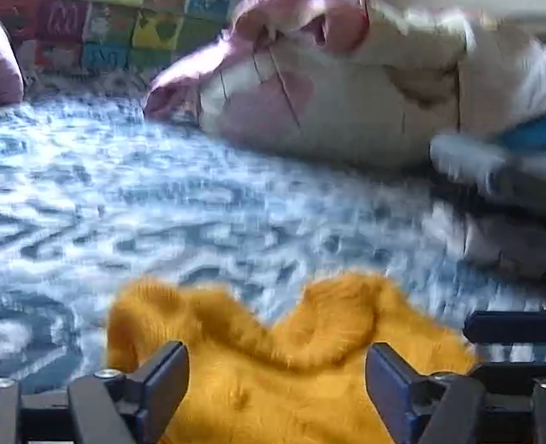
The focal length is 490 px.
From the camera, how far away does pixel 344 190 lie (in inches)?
34.04

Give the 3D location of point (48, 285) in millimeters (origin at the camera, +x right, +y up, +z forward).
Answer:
(-187, -51, 372)

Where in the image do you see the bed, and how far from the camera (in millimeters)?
(27, 212), 508 millimeters

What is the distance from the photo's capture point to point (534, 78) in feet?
3.391

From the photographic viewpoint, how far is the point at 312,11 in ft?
2.793

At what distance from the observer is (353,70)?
94.4 centimetres

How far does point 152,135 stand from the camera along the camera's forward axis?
3.430 feet

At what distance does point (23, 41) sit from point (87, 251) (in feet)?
4.500

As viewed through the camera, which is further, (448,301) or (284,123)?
(284,123)

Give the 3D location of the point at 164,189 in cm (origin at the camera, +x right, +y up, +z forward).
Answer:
(-15.4, 4.7, 68.3)

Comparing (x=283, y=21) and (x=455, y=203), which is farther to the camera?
(x=283, y=21)

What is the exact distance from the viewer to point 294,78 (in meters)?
0.986

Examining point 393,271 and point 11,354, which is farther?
point 393,271

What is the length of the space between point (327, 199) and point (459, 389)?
704 mm

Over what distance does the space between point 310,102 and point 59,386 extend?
827 mm

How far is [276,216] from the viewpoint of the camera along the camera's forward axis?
2.126 feet

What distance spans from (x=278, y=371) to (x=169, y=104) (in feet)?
3.644

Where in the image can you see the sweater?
(276, 382)

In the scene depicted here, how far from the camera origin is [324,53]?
3.102 ft
